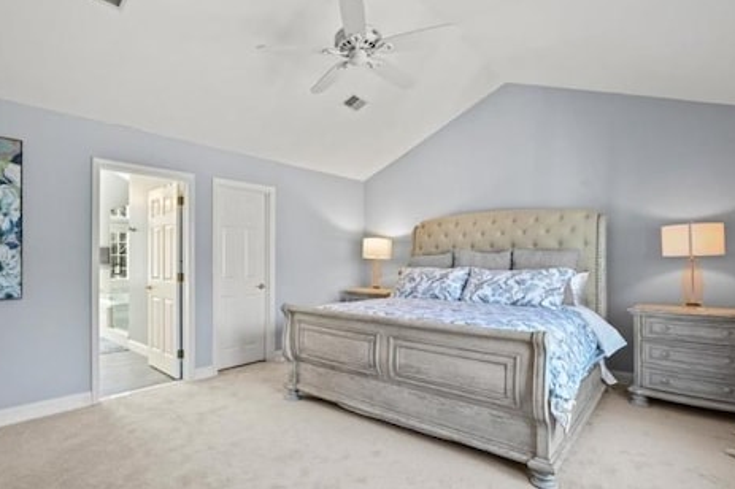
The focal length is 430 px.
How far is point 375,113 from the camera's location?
15.9ft

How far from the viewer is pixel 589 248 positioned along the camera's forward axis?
14.8 feet

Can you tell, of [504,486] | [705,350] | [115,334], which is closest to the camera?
[504,486]

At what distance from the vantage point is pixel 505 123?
5.18 metres

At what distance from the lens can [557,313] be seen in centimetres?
355

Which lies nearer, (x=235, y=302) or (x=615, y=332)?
(x=615, y=332)

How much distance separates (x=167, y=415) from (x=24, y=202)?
199 cm

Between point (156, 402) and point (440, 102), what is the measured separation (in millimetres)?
4265

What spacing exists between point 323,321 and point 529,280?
6.24 ft

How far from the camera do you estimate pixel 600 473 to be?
2606 millimetres

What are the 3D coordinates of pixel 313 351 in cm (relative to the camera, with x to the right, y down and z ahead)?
(-47, 90, 356)

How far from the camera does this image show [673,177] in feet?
14.1

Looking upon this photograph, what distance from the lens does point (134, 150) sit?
3759mm

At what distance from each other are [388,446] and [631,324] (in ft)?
9.71

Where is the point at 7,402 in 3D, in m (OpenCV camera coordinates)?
(-2.71, 1.19, 2.91)

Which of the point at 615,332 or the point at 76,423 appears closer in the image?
the point at 76,423

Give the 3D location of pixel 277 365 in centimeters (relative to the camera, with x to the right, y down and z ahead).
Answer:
(-106, 140, 483)

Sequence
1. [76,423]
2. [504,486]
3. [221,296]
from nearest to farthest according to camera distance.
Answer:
[504,486], [76,423], [221,296]

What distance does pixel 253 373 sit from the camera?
4475 millimetres

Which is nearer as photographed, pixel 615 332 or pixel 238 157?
pixel 615 332

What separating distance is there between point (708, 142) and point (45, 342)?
19.2ft

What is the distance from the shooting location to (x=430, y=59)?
13.7 ft

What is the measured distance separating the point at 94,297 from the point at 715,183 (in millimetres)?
5481
